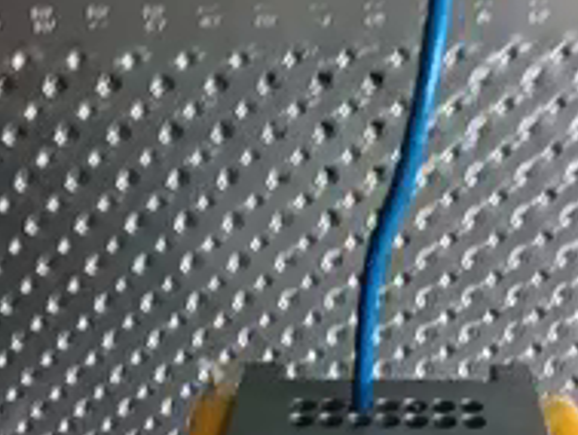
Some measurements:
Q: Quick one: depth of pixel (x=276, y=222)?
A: Close to 38.4 cm.
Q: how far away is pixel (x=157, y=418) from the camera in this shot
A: Roughly 44.1 cm.
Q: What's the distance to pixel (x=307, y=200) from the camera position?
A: Roughly 37.8 cm.
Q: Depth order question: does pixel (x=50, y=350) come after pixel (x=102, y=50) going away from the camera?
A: Yep
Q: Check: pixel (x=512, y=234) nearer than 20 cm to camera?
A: Nope
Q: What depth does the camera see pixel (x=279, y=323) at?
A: Looks like 40.9 cm.
